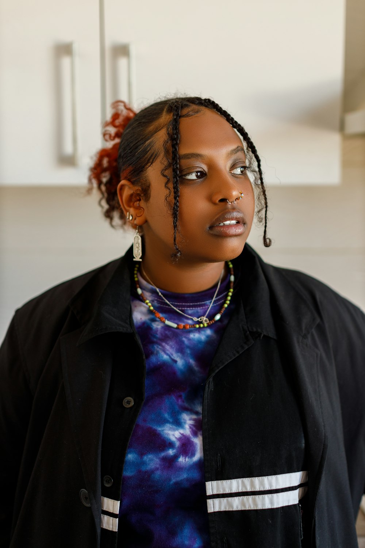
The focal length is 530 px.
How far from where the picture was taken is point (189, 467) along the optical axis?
835 millimetres

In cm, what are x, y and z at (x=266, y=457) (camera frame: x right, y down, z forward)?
(13, 29, 83)

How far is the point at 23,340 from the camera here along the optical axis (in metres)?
1.01

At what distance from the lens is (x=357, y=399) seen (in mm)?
1027

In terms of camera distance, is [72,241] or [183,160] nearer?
[183,160]

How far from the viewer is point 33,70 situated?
1162 millimetres

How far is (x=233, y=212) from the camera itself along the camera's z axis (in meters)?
0.82

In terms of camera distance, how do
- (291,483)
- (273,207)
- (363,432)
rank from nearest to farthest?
(291,483) < (363,432) < (273,207)

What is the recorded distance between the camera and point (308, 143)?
1.20 meters

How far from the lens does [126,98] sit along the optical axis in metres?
1.17

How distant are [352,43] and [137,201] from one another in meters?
0.90

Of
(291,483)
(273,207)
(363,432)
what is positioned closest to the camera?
(291,483)

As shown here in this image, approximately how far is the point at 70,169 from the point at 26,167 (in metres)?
0.10

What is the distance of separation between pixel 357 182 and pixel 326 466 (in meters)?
0.90

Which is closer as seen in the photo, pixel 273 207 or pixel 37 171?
pixel 37 171

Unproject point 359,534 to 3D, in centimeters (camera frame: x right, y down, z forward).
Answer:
(35, 51, 105)

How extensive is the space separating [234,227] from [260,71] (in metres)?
0.52

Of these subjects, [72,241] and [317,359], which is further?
[72,241]

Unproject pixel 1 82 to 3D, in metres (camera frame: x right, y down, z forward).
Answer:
(-0.40, -0.42, 1.16)

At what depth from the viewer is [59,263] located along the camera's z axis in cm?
157

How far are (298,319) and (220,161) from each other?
31 centimetres

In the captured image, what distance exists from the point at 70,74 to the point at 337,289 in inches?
37.0

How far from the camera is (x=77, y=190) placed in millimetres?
1536
